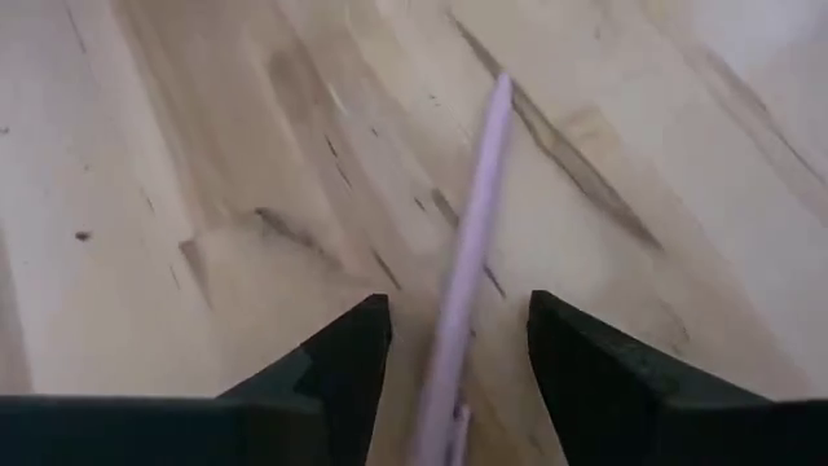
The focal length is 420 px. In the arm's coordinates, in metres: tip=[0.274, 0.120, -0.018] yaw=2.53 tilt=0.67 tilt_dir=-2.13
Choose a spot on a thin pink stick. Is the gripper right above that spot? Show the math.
Thin pink stick: at (441, 390)
Where the gripper would land: (456, 307)
Error right in the picture ≈ -0.003 m
Error up in the picture ≈ -0.020 m
Picture right, in the arm's axes = (cos(yaw), sin(yaw)) = (cos(2.53), sin(2.53)) = (-0.819, 0.574)
Picture up, in the arm's axes = (-sin(yaw), cos(yaw)) = (-0.574, -0.819)
Move = error right × picture right + error up × picture up = -0.003 × (-0.819, 0.574) + (-0.020) × (-0.574, -0.819) = (0.014, 0.015) m
Target = tip + move = (0.274, 0.120) + (0.014, 0.015) = (0.288, 0.135) m
Distance to move = √(0.014² + 0.015²) = 0.021 m
Lined up (within 0.02 m)? 0.021 ≥ 0.02, so no
